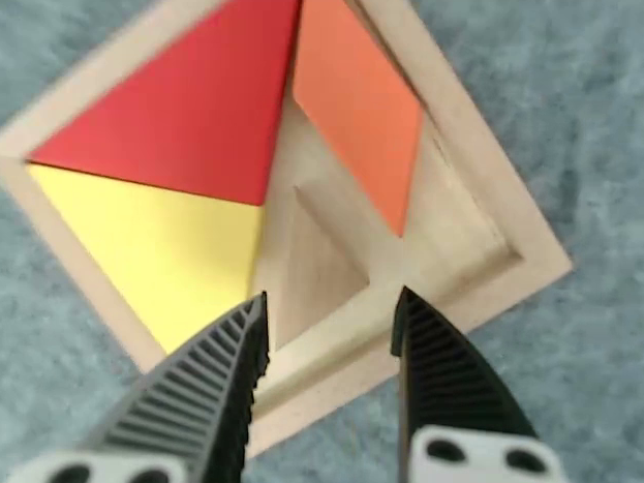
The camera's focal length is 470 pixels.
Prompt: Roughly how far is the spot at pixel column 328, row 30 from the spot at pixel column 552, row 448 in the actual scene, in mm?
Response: About 144 mm apart.

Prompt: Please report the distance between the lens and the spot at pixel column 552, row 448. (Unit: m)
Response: Estimated at 0.149 m.

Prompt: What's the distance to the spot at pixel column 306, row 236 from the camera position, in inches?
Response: That's 5.6 in.

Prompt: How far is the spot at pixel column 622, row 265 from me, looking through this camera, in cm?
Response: About 13.7 cm.

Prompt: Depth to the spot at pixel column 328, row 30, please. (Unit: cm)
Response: Roughly 12.7 cm.

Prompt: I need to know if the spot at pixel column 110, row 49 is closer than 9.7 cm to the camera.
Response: nope

